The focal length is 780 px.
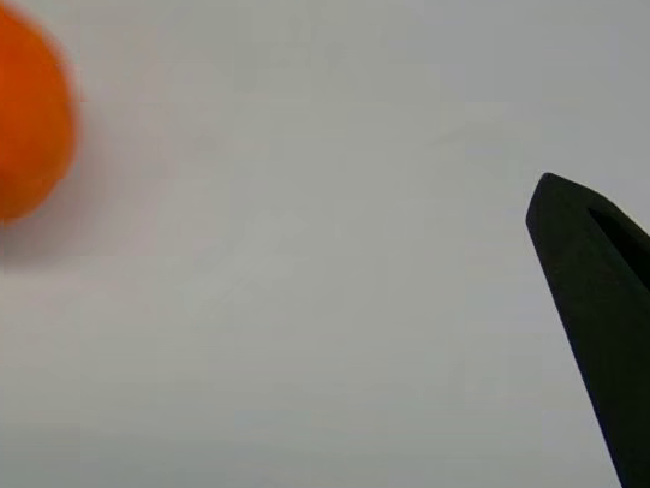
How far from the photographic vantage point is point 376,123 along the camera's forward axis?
1.026 ft

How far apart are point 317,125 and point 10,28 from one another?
0.456 ft

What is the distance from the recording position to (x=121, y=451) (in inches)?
10.18

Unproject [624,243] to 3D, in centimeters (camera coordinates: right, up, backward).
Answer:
(4.1, 0.0, -12.0)

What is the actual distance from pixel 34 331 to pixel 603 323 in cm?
20.4

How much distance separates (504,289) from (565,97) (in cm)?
8.5

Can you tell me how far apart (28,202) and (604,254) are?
6.24 inches

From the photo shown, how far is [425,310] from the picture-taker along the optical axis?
11.62 inches

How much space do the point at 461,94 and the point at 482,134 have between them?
0.060ft

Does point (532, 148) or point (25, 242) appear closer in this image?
point (25, 242)

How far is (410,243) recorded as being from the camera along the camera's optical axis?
0.302 meters

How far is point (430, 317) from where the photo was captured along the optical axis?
295 mm

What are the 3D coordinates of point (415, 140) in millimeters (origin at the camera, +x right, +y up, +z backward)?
(33, 40, -314)

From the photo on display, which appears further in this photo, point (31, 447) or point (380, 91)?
point (380, 91)

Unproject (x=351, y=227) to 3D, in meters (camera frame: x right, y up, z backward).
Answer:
(0.008, 0.006, -0.298)

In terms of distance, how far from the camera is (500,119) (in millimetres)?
324

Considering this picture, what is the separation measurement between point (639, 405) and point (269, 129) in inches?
8.50

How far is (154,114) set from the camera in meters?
0.295

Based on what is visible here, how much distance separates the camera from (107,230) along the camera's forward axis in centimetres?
27.9

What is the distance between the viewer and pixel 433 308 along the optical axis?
296 millimetres

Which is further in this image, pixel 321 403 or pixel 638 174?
pixel 638 174
